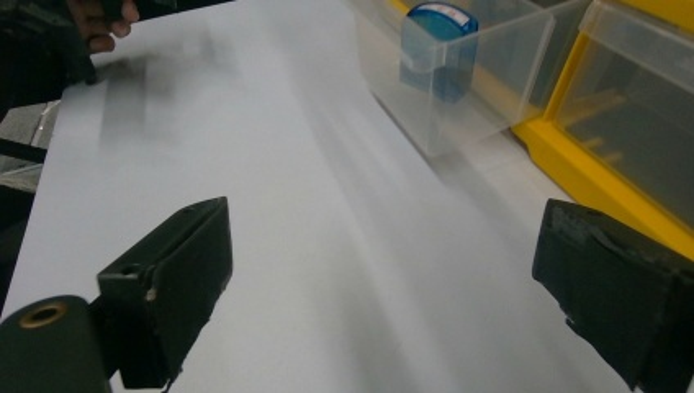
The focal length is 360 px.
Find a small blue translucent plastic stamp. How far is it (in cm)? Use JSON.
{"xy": [437, 63], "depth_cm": 17.2}
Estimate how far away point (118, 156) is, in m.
0.294
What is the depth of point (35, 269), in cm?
23.1
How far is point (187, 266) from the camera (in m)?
0.071
